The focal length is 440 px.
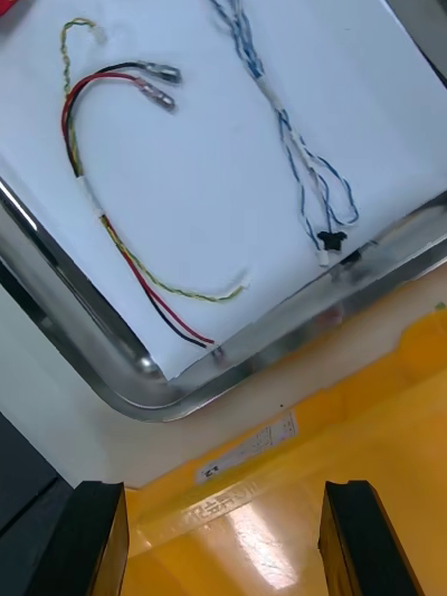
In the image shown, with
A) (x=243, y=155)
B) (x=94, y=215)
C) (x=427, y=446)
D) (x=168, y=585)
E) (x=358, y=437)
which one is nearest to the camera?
(x=358, y=437)

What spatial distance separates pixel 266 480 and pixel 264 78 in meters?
0.196

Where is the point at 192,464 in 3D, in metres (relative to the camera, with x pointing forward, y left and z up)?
(0.298, 0.020, -0.111)

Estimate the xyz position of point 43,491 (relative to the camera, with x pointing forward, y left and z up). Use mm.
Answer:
(520, 210, -225)

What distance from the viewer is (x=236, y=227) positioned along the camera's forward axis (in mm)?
239

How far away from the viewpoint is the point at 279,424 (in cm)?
26.1

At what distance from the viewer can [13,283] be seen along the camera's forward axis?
236 millimetres

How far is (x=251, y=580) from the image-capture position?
1.086ft

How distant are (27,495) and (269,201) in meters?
0.459

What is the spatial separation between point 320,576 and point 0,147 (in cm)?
35.2

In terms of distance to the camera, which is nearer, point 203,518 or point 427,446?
point 203,518

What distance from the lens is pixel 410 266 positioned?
0.206 metres

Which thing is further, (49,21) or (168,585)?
(168,585)

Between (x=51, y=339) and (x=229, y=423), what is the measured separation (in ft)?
0.403

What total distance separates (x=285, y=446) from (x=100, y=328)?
12.5 cm

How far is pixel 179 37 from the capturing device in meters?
0.211

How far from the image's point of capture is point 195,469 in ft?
0.939

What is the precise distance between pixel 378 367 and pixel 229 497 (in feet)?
0.352

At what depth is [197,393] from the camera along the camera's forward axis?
0.248m

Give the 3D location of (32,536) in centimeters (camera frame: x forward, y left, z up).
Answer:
(48.4, 20.6, -25.8)

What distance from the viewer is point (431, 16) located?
178 mm

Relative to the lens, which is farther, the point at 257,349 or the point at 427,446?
the point at 427,446

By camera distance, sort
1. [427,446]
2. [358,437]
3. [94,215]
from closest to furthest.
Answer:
[358,437] < [94,215] < [427,446]
